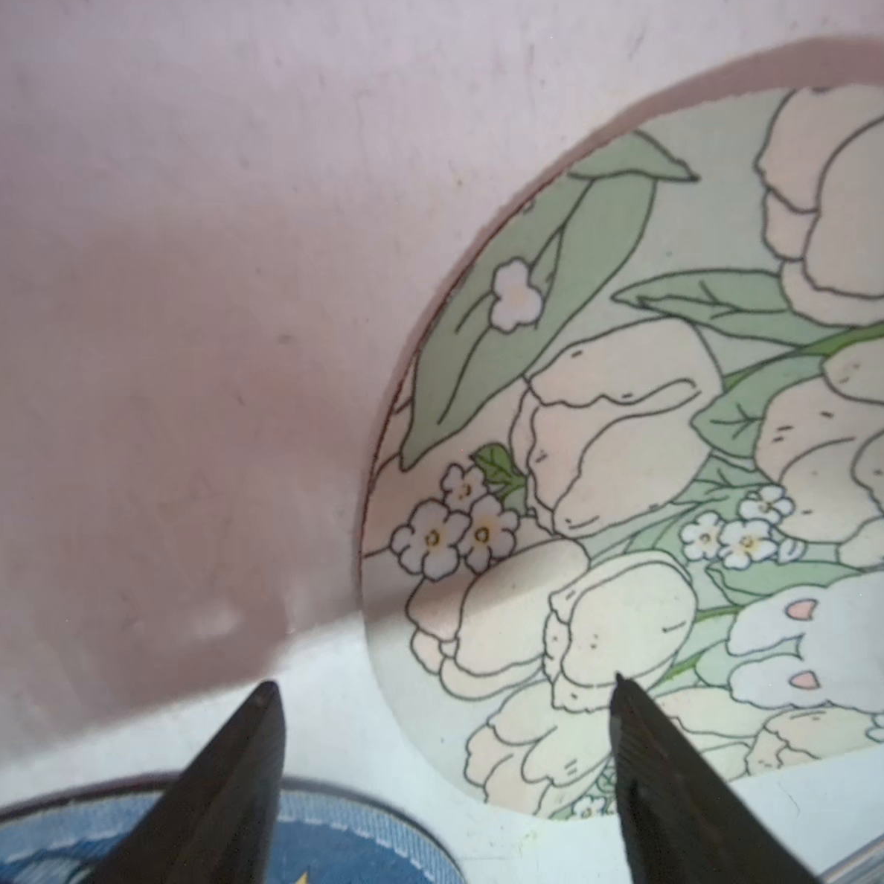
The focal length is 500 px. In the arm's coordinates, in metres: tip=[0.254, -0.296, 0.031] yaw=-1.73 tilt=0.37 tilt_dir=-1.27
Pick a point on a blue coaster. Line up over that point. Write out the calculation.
Blue coaster: pixel (338, 841)
Spot straight below the gripper: (412, 647)
Gap right in the picture ≈ -0.019 m
Gap up in the picture ≈ -0.050 m
Picture right, in the arm's axes = (cos(yaw), sin(yaw)) = (cos(-1.73), sin(-1.73)) = (-0.159, -0.987)
Picture up, in the arm's axes = (-sin(yaw), cos(yaw)) = (0.987, -0.159)
Move = gap right · picture right + gap up · picture up = -0.019 · (-0.159, -0.987) + (-0.050) · (0.987, -0.159) = (-0.046, 0.027) m
Goal = tip + move = (0.254, -0.296) + (-0.046, 0.027) = (0.208, -0.269) m
Distance to move = √((-0.046)² + 0.027²) = 0.053 m
Lined up to begin with (within 0.02 m)? 0.053 ≥ 0.02, so no
